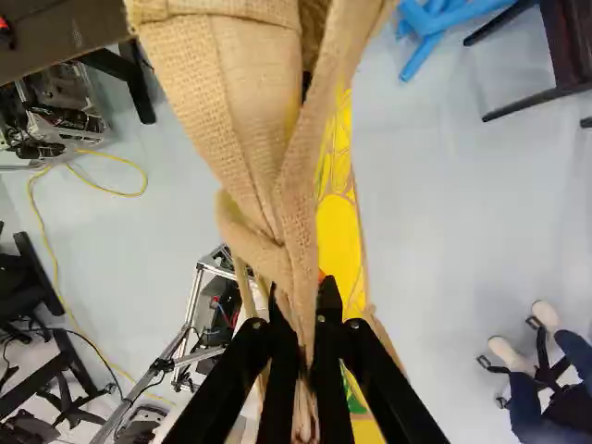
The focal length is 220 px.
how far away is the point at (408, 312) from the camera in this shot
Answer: 126.7 cm.
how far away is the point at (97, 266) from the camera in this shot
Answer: 128.7 cm.
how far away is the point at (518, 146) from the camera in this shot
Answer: 103.7 cm.
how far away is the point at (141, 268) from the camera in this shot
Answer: 127.3 cm.
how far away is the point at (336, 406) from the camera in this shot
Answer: 8.6 cm.
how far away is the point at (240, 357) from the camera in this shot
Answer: 10.6 cm.
